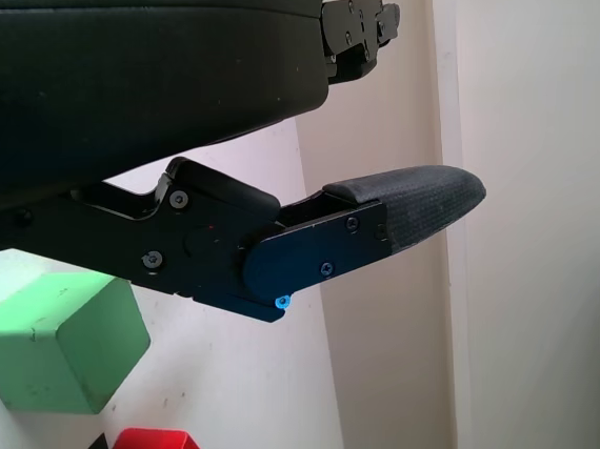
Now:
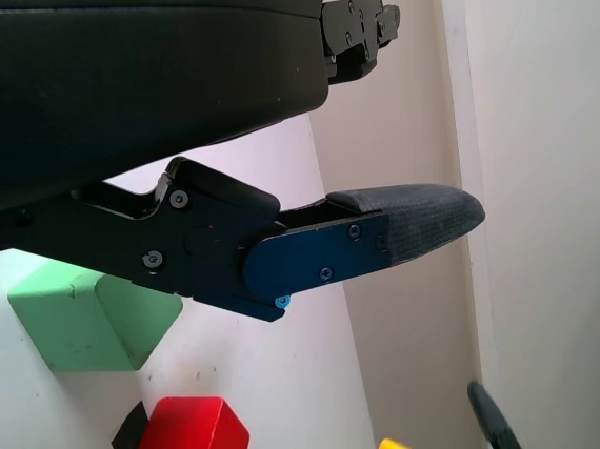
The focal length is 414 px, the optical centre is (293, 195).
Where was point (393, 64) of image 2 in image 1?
[383, 88]
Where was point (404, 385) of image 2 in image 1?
[378, 404]
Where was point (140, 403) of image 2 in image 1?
[102, 435]
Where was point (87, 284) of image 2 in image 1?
[49, 329]
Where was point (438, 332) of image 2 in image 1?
[414, 354]
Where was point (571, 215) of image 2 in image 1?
[550, 245]
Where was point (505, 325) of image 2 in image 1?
[481, 350]
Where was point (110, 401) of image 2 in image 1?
[69, 435]
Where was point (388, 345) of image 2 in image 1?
[364, 364]
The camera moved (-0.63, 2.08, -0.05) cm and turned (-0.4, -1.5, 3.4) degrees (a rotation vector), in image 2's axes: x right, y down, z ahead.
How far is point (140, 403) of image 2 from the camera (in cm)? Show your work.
Same point in image 1: (102, 435)
Lens distortion: small
With the camera's turn undone = (102, 435) rotated by (0.4, 1.5, -3.4) degrees = (130, 439)
Disparity in y = 439 - 403 = 36 px
Pixels from centre = 439 - 195 = 244 px
Depth = (focal length * move down - pixels from centre * move ahead) / disparity = (414 * 2.08 - 244 * (-0.05)) / 36 = (861.12 - (-12.2)) / 36 = 873.32 / 36 = 24.3 cm
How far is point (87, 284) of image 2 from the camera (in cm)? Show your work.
Same point in image 1: (49, 329)
Lens distortion: small
With the camera's turn undone = (49, 329) rotated by (0.4, 1.5, -3.4) degrees = (72, 338)
Disparity in y = 338 - 284 = 54 px
Pixels from centre = 338 - 195 = 143 px
Depth = (focal length * move down - pixels from centre * move ahead) / disparity = (414 * 2.08 - 143 * (-0.05)) / 54 = (861.12 - (-7.15)) / 54 = 868.27 / 54 = 16.1 cm
